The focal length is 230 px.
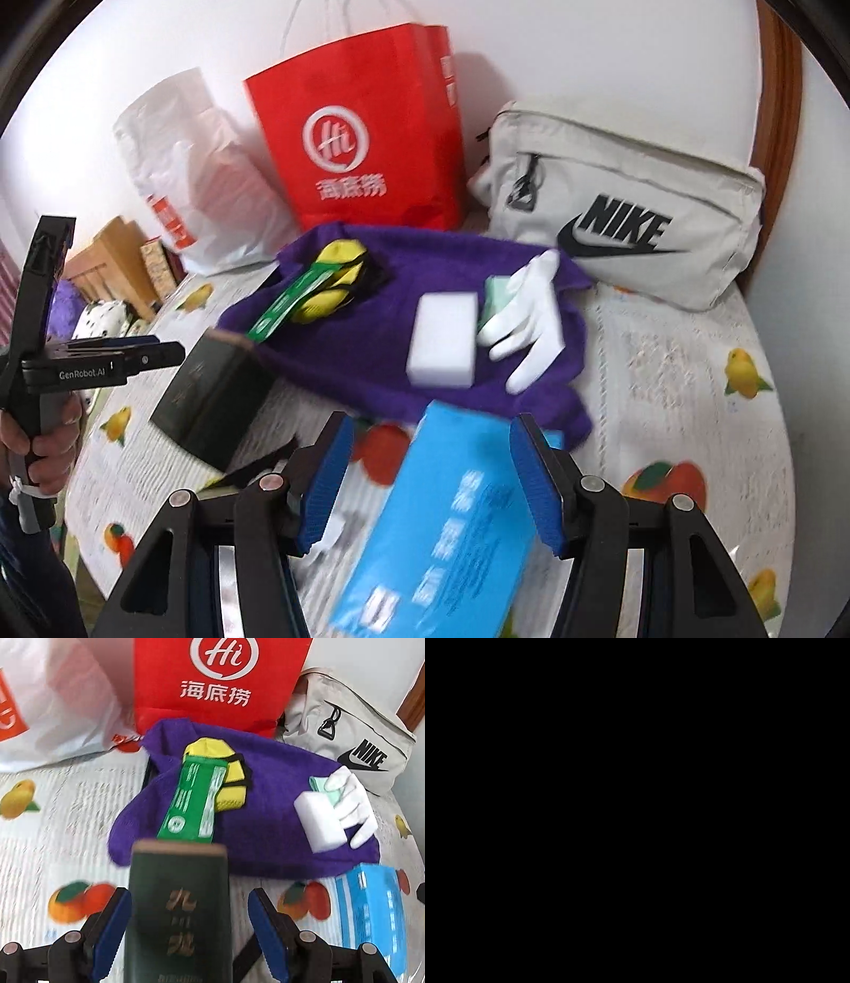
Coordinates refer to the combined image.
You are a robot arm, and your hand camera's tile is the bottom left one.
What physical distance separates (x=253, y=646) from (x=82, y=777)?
0.932 ft

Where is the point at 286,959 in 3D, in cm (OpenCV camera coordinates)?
(2.8, 5.2, 6.5)

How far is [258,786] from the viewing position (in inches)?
12.77

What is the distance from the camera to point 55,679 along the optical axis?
159 millimetres

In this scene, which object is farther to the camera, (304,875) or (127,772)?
(127,772)

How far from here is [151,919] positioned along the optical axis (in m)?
0.140

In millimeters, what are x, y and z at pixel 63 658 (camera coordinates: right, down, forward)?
(-144, -163, 156)

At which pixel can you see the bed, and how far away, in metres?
(20, 843), 0.194 metres

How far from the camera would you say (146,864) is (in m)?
0.163

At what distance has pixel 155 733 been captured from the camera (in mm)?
289

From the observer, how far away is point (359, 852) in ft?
0.944

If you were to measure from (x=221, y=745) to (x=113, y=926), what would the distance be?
0.891 feet

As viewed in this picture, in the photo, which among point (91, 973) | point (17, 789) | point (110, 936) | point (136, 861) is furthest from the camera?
point (17, 789)

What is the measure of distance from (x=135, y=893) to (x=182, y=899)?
0.034 metres

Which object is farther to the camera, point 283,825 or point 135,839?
point 283,825

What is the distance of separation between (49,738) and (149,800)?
152 millimetres

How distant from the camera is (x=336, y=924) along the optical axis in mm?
235

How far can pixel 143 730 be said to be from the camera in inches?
13.11
